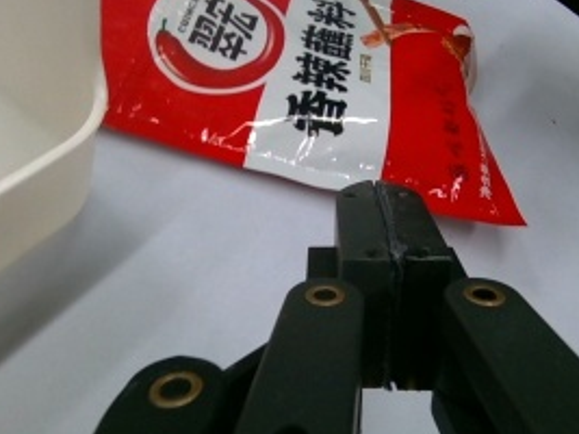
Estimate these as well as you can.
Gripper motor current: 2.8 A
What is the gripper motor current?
The gripper motor current is 2.8 A.

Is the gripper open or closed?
It is closed.

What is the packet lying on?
The packet is lying on a white surface.

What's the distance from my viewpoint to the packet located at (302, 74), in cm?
22.7 centimetres

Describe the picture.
A black robot gripper points toward a red and white packet with Chinese writing on a white surface, with part of a white container at the left.

